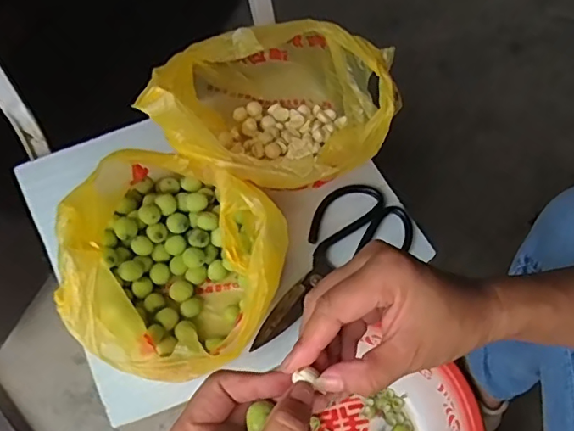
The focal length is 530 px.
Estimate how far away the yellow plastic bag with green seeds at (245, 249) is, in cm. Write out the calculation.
Endpoints: (58, 264), (284, 264)
Physical size ≈ 19.1 cm
Size in the image = 284 - 58 = 226 px
Distance = focal length × physical size / size in the image = 530 × 19.1 / 226 = 44.8 cm
